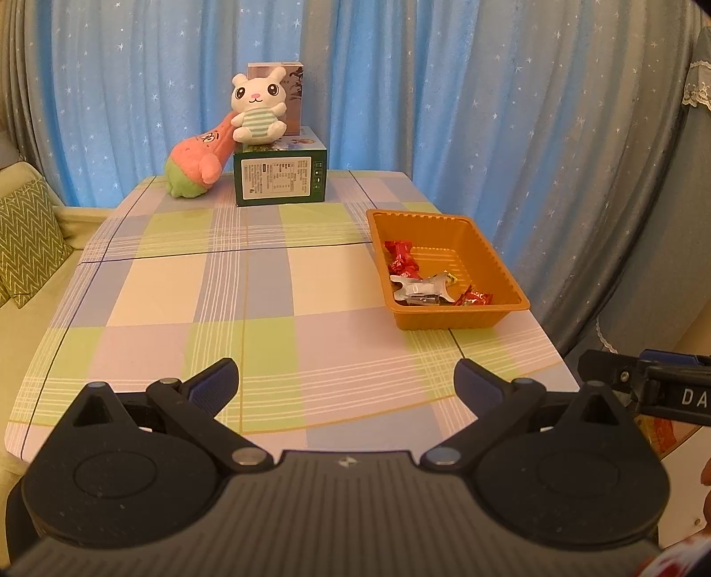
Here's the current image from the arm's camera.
What's the camera depth reading for the spot at pixel column 526, row 128 (cm)? Roughly is fine.
=> It's roughly 90 cm from the lens.
In the actual world, the spot at pixel column 109, row 164 is how far from the spot at pixel column 343, row 431 (cm)? Roughly is fine.
=> ~136 cm
Okay, the spot at pixel column 430, row 169 versus the spot at pixel column 170, row 202: which one's closer to the camera?
=> The spot at pixel column 170, row 202.
whether the spot at pixel column 570, row 236 is farther from the viewer than the spot at pixel column 343, row 431
=> Yes
Which object lies further away from the lens, the spot at pixel column 109, row 164 or the spot at pixel column 475, row 32?
=> The spot at pixel column 109, row 164, I'd say.
If I drew a straight line from the spot at pixel column 170, row 202 to the spot at pixel column 475, row 32, how long would it be (cm)? Roughly is fine.
=> Looks like 98 cm.
How far is it from the spot at pixel column 570, row 236 over to the spot at pixel column 430, row 169 (cm)? Roughly is fine.
=> ~60 cm
